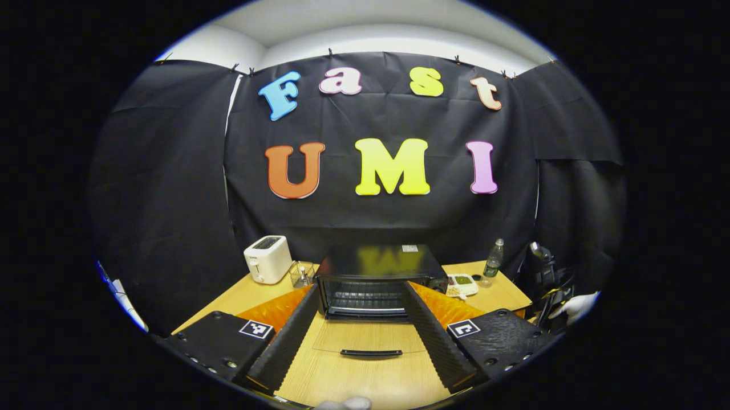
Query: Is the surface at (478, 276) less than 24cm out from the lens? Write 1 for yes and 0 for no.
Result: 0
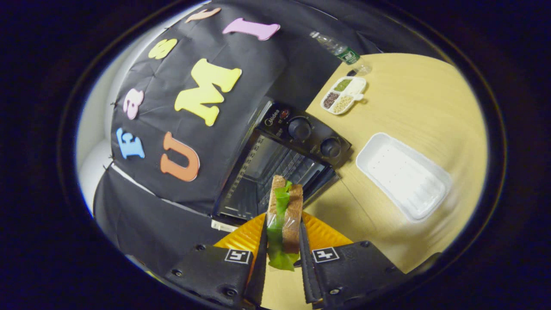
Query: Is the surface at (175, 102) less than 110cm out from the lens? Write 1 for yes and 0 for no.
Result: 1
